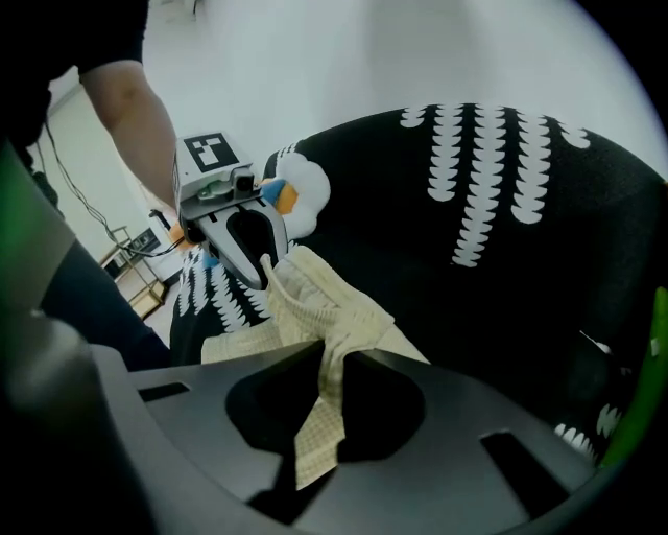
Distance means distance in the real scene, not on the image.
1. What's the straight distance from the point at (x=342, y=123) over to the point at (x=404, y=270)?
~0.423 meters
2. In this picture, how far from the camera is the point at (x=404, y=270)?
~0.276 meters
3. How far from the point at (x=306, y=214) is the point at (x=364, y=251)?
~0.202 meters
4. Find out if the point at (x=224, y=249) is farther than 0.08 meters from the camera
Yep
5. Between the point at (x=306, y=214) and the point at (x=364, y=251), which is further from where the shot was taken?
The point at (x=306, y=214)
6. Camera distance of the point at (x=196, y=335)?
~0.233 meters
